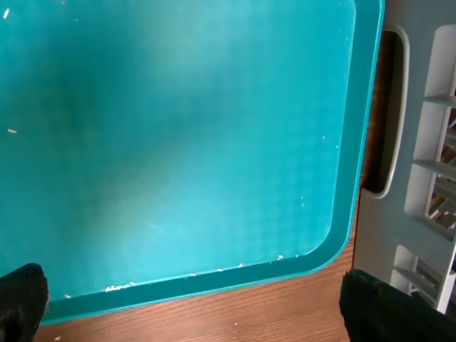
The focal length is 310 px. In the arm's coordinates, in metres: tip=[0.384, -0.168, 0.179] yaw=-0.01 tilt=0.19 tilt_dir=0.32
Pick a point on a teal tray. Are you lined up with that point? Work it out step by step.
Teal tray: pixel (175, 142)
Going straight down, the gripper lands at: (156, 130)
Offset right in the picture ≈ 0.016 m
Offset up in the picture ≈ -0.012 m
Picture right, in the arm's axes = (cos(yaw), sin(yaw)) = (cos(-0.01), sin(-0.01)) = (1.000, -0.010)
Picture up, in the arm's axes = (-sin(yaw), cos(yaw)) = (0.010, 1.000)
Move = offset right * picture right + offset up * picture up = 0.016 * (1.000, -0.010) + (-0.012) * (0.010, 1.000) = (0.016, -0.012) m
Target = tip + move = (0.384, -0.168) + (0.016, -0.012) = (0.400, -0.180) m
Distance to move = sqrt(0.016^2 + (-0.012)^2) = 0.02000 m
Lined up (within 0.02 m)? 0.02000 >= 0.02, so no
